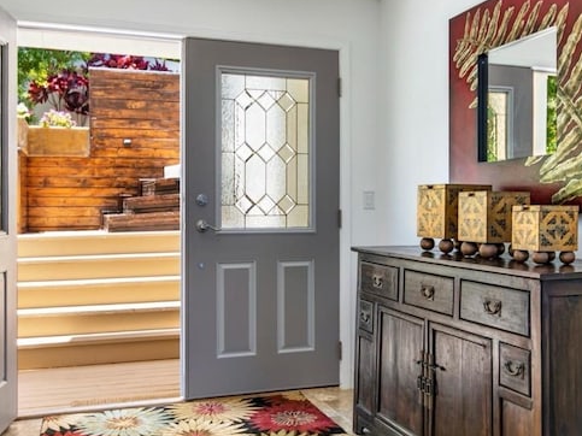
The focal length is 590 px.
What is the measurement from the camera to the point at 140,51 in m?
4.61

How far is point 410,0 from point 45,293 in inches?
124

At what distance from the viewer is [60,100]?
6782mm

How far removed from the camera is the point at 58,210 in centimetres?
588

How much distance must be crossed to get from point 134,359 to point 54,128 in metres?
2.76

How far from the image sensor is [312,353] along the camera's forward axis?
140 inches

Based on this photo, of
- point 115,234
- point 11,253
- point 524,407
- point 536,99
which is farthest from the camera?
point 115,234

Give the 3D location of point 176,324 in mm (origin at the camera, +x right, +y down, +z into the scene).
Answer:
(-840, 782, 4327)

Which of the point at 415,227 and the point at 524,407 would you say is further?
the point at 415,227

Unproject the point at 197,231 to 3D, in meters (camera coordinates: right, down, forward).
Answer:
(-0.53, 0.08, 3.34)

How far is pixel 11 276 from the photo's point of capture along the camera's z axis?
9.65 ft

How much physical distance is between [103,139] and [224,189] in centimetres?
307

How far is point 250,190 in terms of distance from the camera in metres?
3.46

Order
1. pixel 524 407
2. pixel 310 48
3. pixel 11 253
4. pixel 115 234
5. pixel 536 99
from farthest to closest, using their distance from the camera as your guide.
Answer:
1. pixel 115 234
2. pixel 310 48
3. pixel 11 253
4. pixel 536 99
5. pixel 524 407

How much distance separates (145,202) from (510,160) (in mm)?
3733

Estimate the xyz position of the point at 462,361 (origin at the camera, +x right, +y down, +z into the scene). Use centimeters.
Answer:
(62, 52, 214)

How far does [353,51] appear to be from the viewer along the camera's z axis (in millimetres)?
3609

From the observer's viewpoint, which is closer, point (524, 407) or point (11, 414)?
point (524, 407)

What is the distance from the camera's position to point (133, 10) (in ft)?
10.5

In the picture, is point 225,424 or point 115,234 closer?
point 225,424

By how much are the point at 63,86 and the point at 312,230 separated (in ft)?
14.5

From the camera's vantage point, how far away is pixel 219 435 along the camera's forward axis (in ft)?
9.28

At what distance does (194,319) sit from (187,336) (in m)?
0.10
